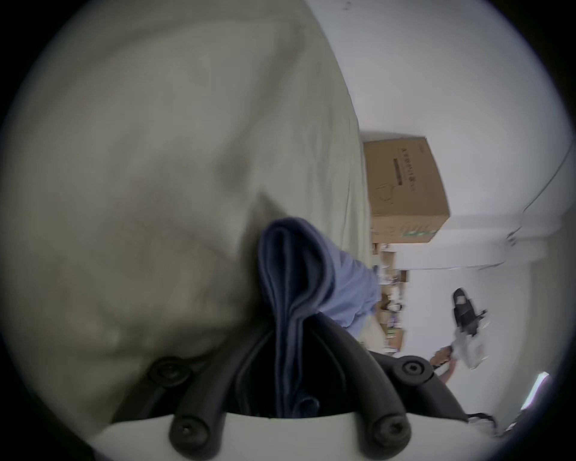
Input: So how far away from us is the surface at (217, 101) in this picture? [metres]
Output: 0.092 m.
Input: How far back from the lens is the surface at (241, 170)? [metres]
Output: 0.110 m.
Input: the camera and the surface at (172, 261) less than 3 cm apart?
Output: No.
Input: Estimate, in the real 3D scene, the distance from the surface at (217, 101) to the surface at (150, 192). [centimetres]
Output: 8.2 cm.
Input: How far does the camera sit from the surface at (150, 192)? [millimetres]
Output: 61 mm.
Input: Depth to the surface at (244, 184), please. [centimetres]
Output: 11.2 cm.
